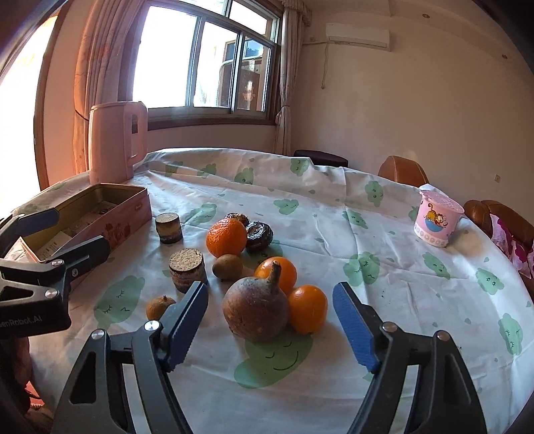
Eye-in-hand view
Adding atmospheric haze in post, where far objects fade toward gray, which of the kiwi or the brown stemmed round fruit seen at <256, 309> would keep more of its original color? -> the brown stemmed round fruit
If the image's left-right axis were kept as is, which side of the kiwi would the pink cartoon cup be on: left or right? -> right
Would the centre of the photo get closer to the pink cartoon cup if the pink cartoon cup were nudged slightly leftward? -> yes
First claim: the kiwi is closer to the camera than the brown stemmed round fruit seen at <256, 309>. Second claim: the brown stemmed round fruit seen at <256, 309> is closer to the camera than the kiwi. Which should be rejected, the first claim or the second claim? -> the first claim
